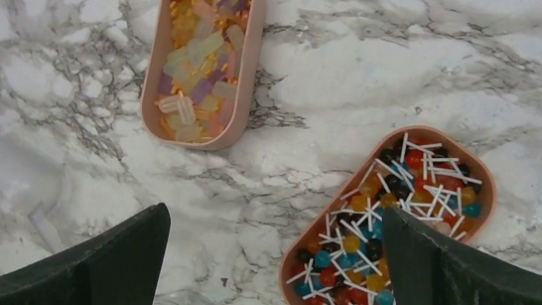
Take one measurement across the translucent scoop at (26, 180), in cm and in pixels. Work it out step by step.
Real span ≈ 7.5 cm
Edges: (5, 204), (46, 158)
Apparent span = sqrt((46 - 5)^2 + (204 - 158)^2) = 62 px
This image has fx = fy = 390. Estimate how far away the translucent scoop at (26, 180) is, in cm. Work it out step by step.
Depth = focal length * real span / apparent span = 390 * 7.5 / 62 = 47.2 cm
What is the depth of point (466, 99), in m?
0.349
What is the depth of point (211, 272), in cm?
38.5
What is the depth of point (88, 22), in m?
0.462
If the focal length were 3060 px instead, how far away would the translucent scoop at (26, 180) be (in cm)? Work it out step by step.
Depth = focal length * real span / apparent span = 3060 * 7.5 / 62 = 370.2 cm
